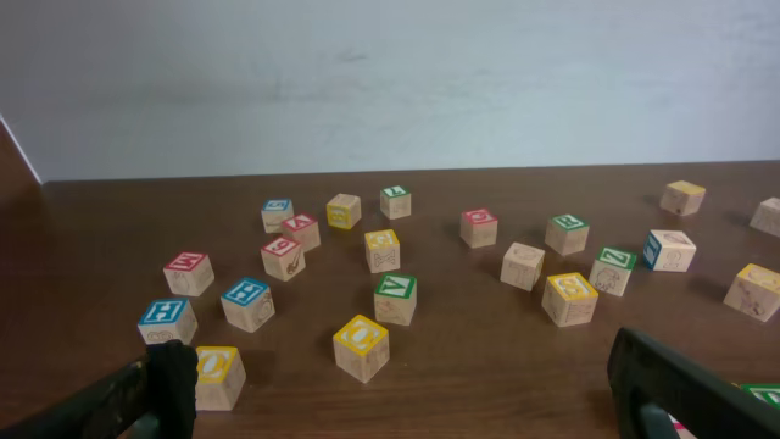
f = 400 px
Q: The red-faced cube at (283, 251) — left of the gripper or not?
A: Yes
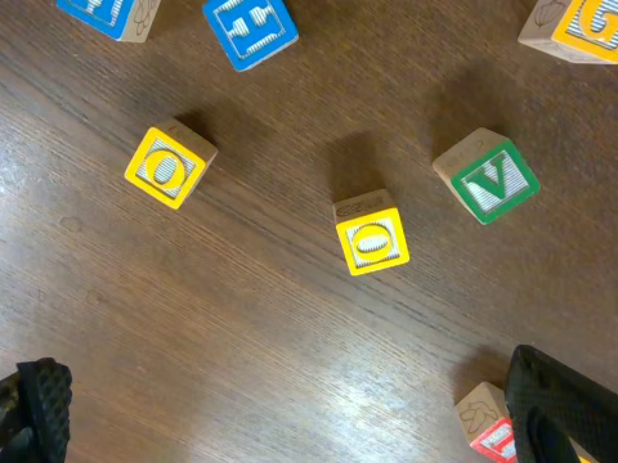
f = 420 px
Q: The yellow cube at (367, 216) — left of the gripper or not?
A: No
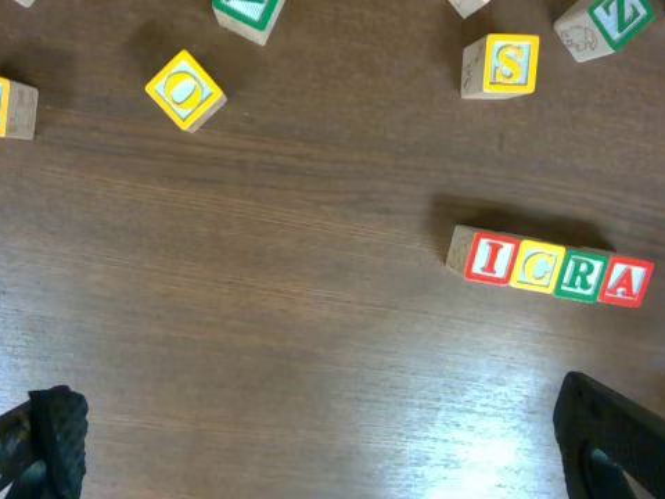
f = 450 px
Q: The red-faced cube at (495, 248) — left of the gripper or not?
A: No
